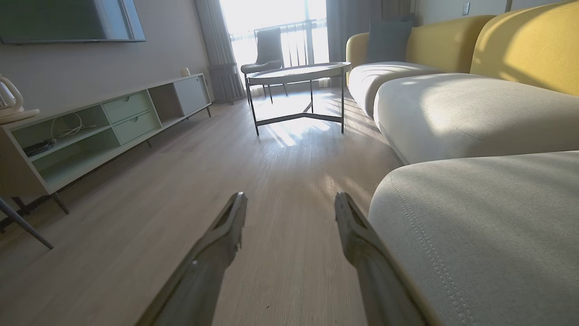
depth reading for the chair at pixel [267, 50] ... 3.56 m
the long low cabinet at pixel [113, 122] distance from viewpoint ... 1.52 m
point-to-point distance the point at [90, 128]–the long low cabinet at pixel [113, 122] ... 0.15 m
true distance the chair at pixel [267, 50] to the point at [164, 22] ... 1.45 m
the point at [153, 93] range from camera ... 2.13 m
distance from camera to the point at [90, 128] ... 1.48 m
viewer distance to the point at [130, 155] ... 1.97 m
